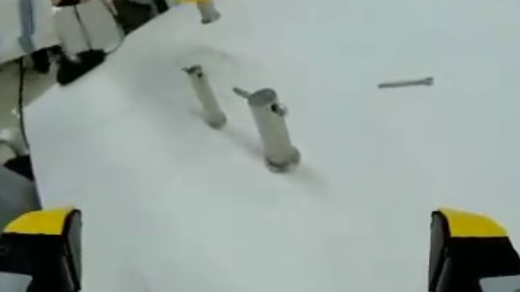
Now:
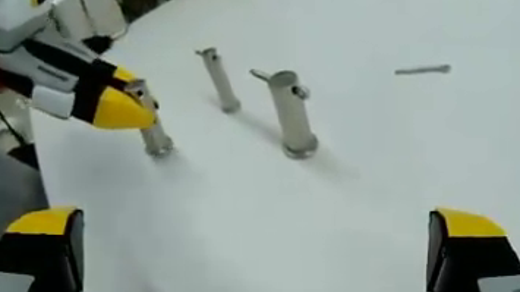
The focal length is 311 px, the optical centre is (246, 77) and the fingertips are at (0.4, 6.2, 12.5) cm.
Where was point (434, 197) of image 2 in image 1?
[423, 204]
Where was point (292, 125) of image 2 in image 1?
[273, 140]
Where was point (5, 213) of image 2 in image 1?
[2, 220]
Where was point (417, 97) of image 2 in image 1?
[399, 109]
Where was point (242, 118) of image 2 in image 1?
[227, 132]
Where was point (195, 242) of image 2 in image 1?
[183, 250]
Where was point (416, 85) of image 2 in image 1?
[399, 97]
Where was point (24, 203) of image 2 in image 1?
[21, 208]
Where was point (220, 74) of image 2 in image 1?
[206, 90]
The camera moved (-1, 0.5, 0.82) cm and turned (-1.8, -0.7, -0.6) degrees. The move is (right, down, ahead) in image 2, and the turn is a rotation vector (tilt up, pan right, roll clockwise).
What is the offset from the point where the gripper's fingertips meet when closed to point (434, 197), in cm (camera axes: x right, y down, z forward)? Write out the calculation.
In image 1: (423, 204)
Lens distortion: too large to triangulate
Depth by eye ~ 15.6 cm
Right of the camera ~ 11.5 cm
Down from the camera ~ 7.4 cm
From the fingertips = (right, down, depth) - fingertips = (11.5, 7.4, 15.6) - (0.4, 6.2, 12.5) = (11.1, 1.2, 3.1) cm
Would closing now pinch that exact spot? no
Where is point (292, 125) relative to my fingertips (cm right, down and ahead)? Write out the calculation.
In image 1: (273, 140)
Lens distortion: small
Without the rotation = (273, 140) rotated by (1.8, 0.7, 0.6) degrees = (276, 130)
Shift in x = 276 - 292 = -16 px
Pixels from centre = 276 - 246 = 30 px
Depth = (focal length * move right - pixels from centre * move ahead) / shift = (311 * (-1) - 30 * 0.82) / (-16) = (-311 - 24.6) / (-16) = -335.6 / (-16) = 21.0 cm
Right of the camera = (x - centre x) * depth / focal length = (292 - 246) * 21.0 / 311 = 3.1 cm
Down from the camera = (y - centre y) * depth / focal length = (125 - 77) * 21.0 / 311 = 3.2 cm
From the fingertips = (right, down, depth) - fingertips = (3.1, 3.2, 21.0) - (0.4, 6.2, 12.5) = (2.7, -3.0, 8.5) cm
Would closing now pinch that exact spot? no
